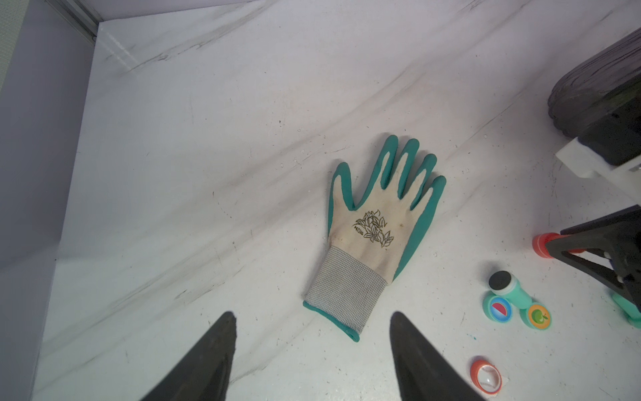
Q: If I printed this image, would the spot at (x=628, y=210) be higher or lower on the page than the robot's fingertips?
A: higher
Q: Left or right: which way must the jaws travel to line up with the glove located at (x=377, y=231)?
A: right
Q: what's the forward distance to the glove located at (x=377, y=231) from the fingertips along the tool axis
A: 157mm
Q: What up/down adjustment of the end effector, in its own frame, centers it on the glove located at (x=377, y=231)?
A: down: 65mm
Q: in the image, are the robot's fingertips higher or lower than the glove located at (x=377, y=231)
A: lower
